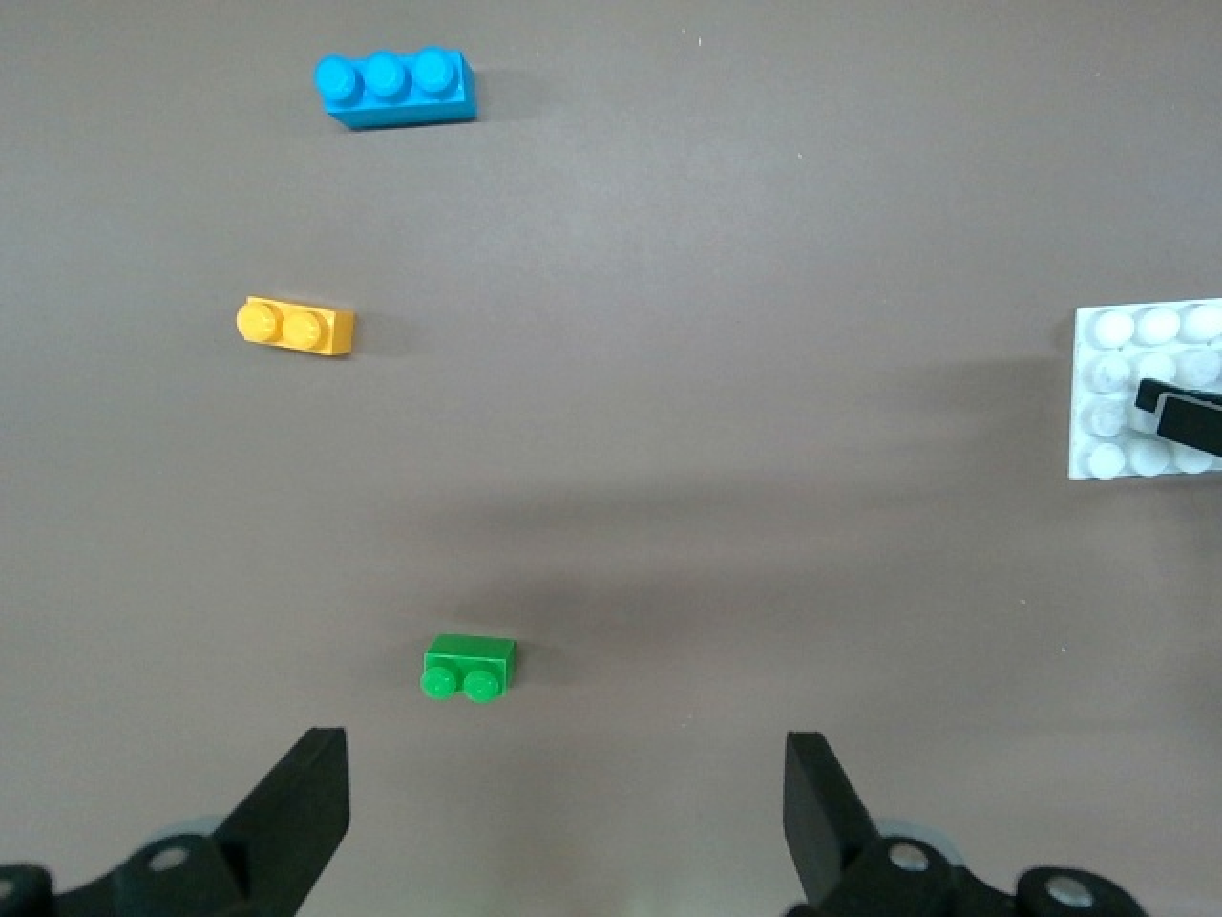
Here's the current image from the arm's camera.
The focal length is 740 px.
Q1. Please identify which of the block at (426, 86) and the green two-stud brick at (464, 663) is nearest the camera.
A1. block

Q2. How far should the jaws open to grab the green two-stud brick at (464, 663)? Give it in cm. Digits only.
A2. 6.6

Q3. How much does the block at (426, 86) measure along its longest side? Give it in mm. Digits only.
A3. 100

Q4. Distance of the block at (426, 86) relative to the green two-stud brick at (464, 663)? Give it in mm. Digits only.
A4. 400

